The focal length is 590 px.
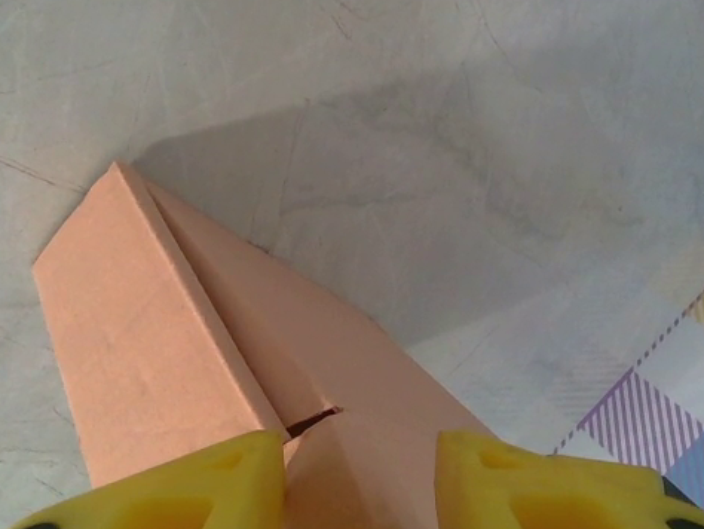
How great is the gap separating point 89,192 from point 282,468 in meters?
0.104

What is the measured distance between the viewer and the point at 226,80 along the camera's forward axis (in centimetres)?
16.8

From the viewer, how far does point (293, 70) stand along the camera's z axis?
0.178 metres

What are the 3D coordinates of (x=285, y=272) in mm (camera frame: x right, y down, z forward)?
(-24, 3, 212)

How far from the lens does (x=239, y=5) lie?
157mm

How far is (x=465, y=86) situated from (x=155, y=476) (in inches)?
7.57

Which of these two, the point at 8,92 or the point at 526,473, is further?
the point at 8,92

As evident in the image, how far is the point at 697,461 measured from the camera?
599 mm

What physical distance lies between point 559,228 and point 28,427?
27.7 centimetres

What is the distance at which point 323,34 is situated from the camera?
17.7 cm

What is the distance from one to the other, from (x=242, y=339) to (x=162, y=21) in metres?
0.086

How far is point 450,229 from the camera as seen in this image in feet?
0.898

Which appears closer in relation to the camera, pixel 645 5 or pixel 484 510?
pixel 484 510

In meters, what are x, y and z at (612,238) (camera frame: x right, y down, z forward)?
(0.174, -0.018, 0.387)

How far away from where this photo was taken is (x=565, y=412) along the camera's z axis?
54.2cm

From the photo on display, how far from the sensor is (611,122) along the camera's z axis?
304 millimetres

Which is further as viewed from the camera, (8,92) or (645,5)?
(645,5)

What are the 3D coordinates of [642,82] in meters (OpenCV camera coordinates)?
(0.153, -0.096, 0.300)

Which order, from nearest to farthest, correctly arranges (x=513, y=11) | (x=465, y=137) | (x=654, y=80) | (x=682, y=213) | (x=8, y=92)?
(x=8, y=92) < (x=513, y=11) < (x=465, y=137) < (x=654, y=80) < (x=682, y=213)

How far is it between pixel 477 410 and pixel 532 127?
22.5cm

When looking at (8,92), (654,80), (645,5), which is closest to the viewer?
(8,92)

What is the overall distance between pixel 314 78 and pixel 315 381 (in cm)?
10.6

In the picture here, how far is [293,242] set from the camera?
0.220 metres
